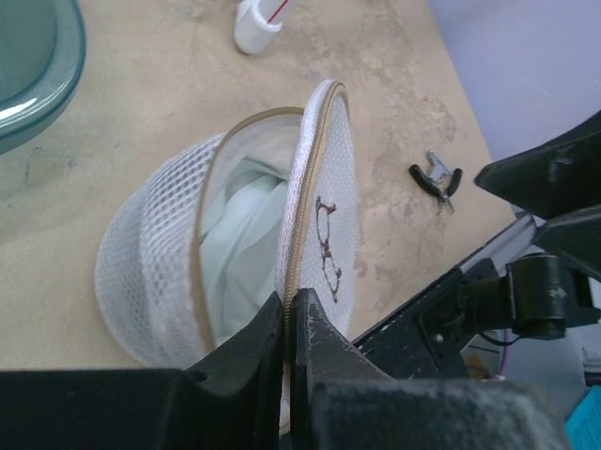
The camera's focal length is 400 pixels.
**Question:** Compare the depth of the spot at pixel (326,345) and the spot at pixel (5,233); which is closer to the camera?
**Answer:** spot at pixel (326,345)

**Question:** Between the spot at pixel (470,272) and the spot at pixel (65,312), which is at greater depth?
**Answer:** spot at pixel (470,272)

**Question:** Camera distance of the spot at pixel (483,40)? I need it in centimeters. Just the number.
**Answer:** 66.6

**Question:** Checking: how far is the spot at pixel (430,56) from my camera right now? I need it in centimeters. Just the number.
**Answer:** 64.5

